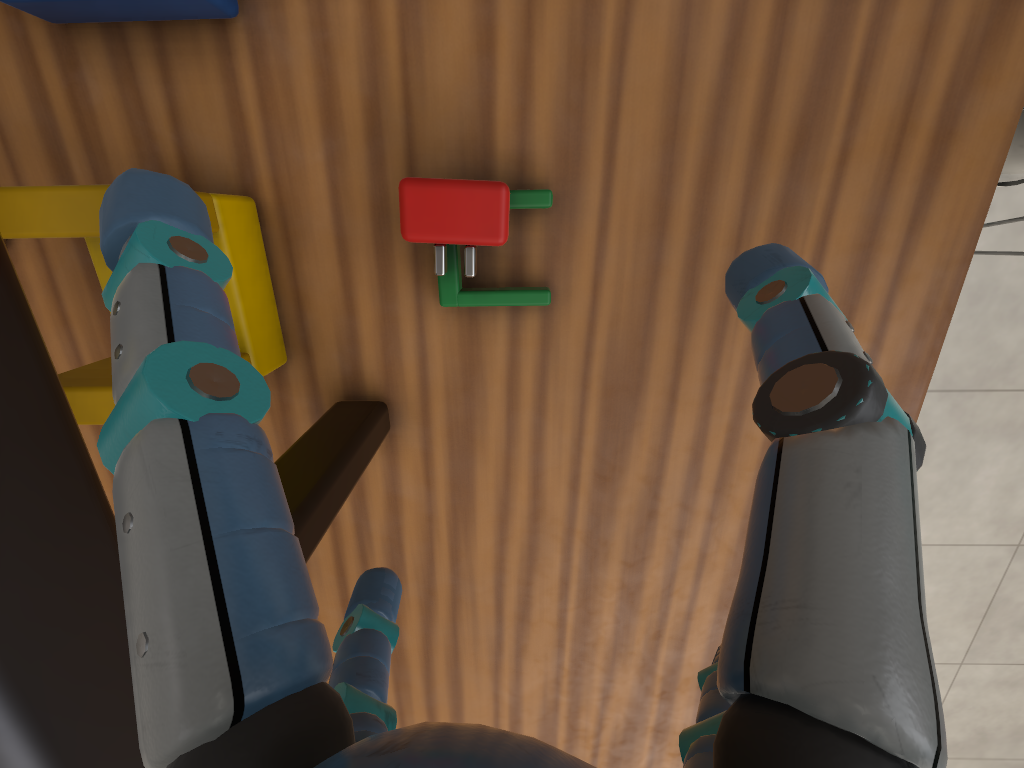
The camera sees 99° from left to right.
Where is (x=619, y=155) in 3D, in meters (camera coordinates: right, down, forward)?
(0.094, -0.200, 0.383)

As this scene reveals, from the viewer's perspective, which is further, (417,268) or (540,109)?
(417,268)

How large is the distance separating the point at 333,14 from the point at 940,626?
102.29 inches

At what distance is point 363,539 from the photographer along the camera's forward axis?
53.6 cm

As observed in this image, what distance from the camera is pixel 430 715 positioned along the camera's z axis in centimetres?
64.6

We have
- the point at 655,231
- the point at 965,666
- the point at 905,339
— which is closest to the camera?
the point at 655,231

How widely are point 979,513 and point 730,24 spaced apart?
202.0 cm

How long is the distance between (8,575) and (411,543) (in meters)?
0.44

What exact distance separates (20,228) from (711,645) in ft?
2.59

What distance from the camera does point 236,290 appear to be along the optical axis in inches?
14.73

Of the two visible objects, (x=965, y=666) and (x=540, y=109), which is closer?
(x=540, y=109)

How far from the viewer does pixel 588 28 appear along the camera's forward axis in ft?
1.15

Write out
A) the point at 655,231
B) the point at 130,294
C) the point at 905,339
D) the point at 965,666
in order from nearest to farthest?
the point at 130,294 → the point at 655,231 → the point at 905,339 → the point at 965,666

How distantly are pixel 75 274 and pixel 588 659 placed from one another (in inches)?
29.15

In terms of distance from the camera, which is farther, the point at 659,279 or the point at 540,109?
the point at 659,279

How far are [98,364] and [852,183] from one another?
0.66 metres

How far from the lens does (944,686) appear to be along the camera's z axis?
1832mm

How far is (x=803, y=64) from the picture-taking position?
357 mm

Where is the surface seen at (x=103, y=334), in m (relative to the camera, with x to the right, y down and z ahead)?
(-0.421, -0.051, 0.451)

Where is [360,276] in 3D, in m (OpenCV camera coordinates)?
(-0.147, -0.104, 0.425)

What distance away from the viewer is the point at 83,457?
14.3cm

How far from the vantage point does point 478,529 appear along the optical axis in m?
0.53

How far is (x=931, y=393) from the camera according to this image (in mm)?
1380
